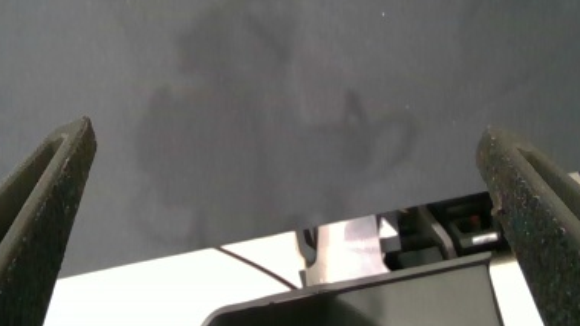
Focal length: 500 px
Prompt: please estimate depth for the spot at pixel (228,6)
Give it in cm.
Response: approximately 26 cm

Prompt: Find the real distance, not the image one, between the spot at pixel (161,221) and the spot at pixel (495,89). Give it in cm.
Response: approximately 21 cm

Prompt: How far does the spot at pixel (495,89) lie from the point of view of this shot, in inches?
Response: approximately 12 in

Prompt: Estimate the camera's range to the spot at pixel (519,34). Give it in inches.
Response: approximately 11 in

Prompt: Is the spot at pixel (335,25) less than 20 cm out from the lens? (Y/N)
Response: N

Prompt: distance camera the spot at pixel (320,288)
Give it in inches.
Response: approximately 15 in

